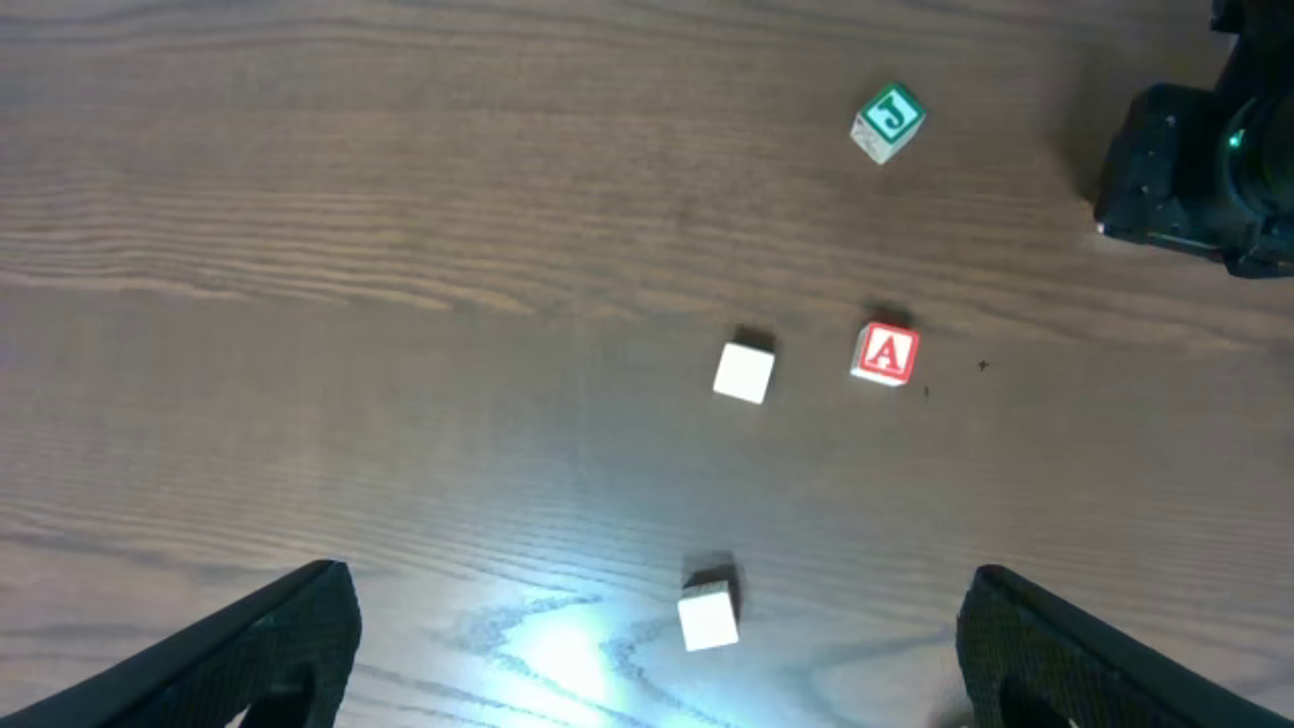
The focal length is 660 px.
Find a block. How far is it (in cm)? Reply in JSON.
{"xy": [886, 122], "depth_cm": 39.8}
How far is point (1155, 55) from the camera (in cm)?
41.2
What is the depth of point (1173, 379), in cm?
39.2
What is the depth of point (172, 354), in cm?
47.8
